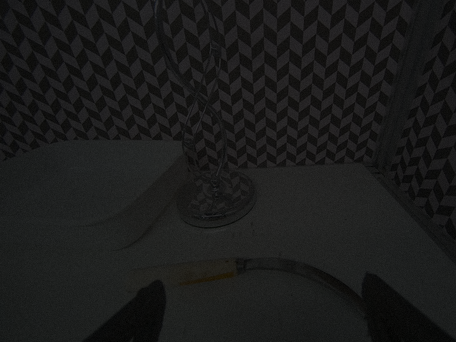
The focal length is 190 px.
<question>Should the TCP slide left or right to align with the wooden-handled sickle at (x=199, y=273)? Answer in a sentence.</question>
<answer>The wooden-handled sickle at (x=199, y=273) is positioned to the gripper's left.</answer>
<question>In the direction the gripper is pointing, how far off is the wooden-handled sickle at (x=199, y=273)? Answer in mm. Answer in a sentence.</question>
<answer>Depth-wise, along the approach, the wooden-handled sickle at (x=199, y=273) lies in front of the fingers by 90 millimeters.</answer>
